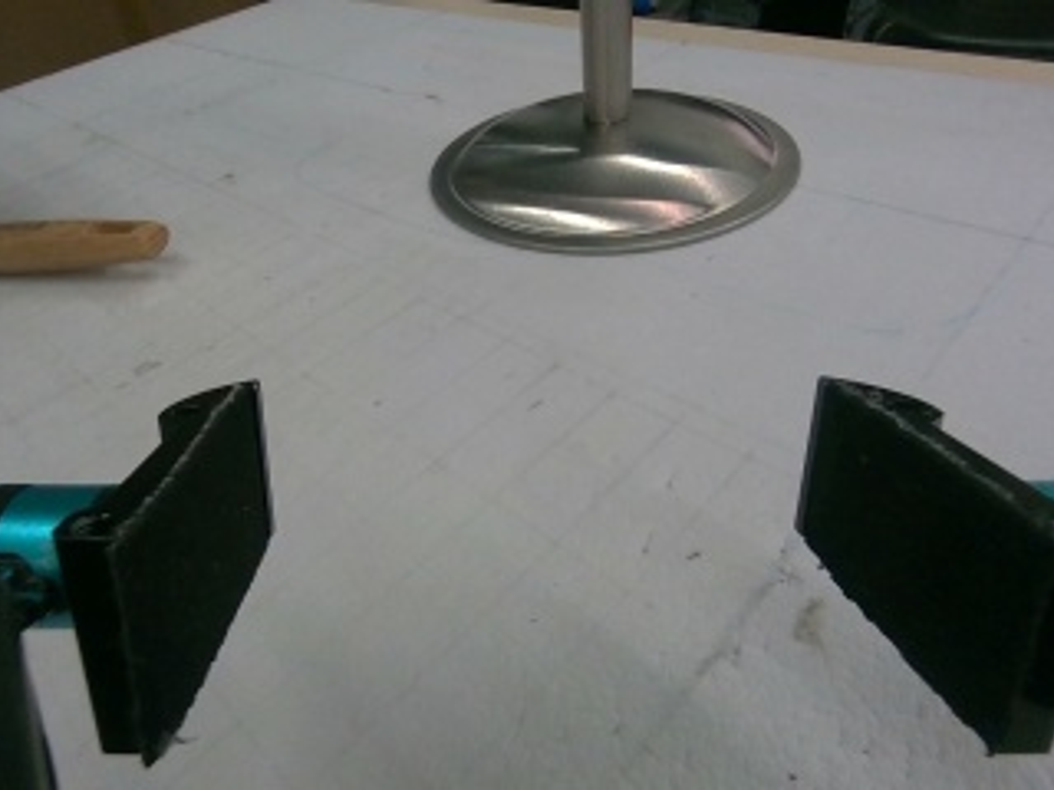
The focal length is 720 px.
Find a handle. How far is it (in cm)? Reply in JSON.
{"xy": [51, 245], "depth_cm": 27.4}
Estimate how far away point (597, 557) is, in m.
0.155
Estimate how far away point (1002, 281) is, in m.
0.207
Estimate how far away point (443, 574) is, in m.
0.158
